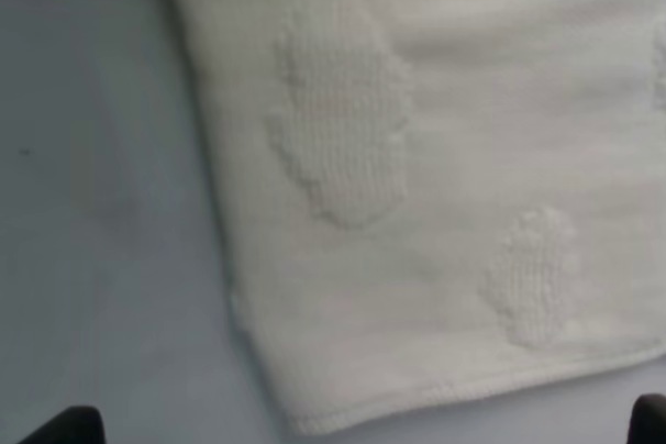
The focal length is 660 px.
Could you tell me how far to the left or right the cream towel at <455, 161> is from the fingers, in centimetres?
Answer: It's 2.0 centimetres right.
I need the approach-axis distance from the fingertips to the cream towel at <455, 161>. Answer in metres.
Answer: Approximately 0.052 metres.
